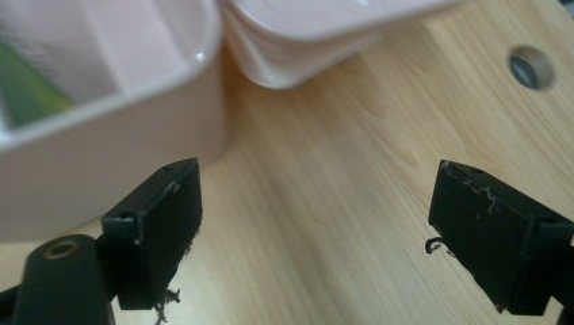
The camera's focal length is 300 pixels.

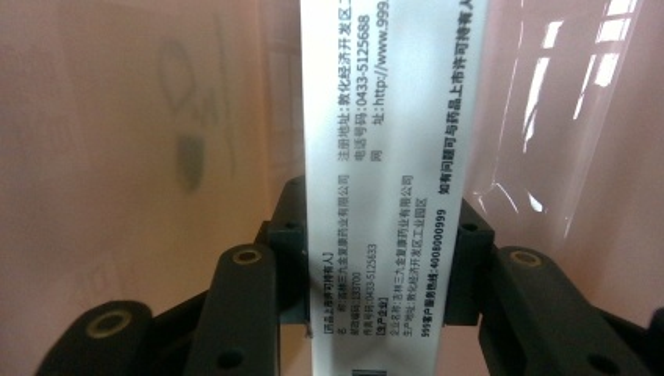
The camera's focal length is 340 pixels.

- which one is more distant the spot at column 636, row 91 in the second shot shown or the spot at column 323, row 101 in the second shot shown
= spot at column 636, row 91 in the second shot shown
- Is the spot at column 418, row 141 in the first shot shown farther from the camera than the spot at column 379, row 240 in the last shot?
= yep
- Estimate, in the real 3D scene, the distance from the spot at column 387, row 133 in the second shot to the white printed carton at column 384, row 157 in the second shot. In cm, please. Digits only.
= 0.5
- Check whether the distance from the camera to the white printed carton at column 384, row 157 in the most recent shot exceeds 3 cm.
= yep
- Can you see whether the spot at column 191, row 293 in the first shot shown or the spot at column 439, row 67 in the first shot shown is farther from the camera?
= spot at column 439, row 67 in the first shot shown
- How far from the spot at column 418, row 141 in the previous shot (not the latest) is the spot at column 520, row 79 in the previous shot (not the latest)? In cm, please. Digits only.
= 13.3
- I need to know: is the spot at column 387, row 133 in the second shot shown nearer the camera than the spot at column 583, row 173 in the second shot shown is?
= yep
